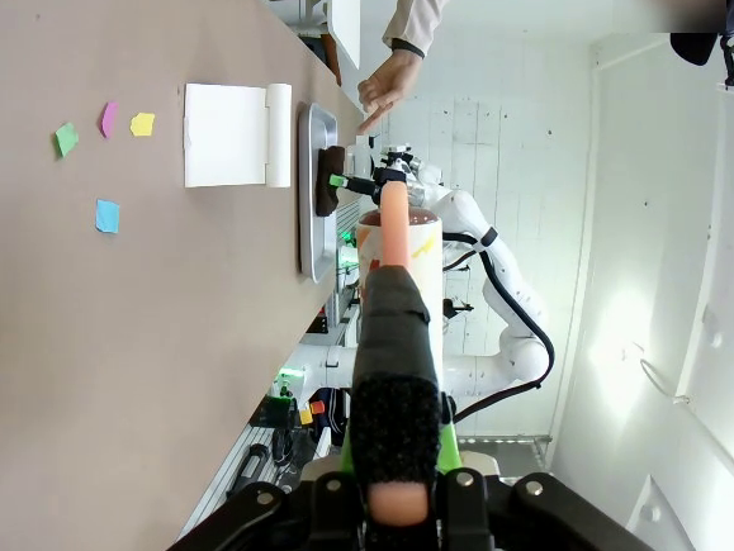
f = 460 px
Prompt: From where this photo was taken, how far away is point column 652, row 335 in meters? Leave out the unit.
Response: 2.46

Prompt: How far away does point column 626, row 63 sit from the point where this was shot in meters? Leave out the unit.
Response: 2.71

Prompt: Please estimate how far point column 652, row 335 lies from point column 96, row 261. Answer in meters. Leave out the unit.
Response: 2.95

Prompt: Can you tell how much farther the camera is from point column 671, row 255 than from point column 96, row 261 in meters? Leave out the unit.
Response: 2.00

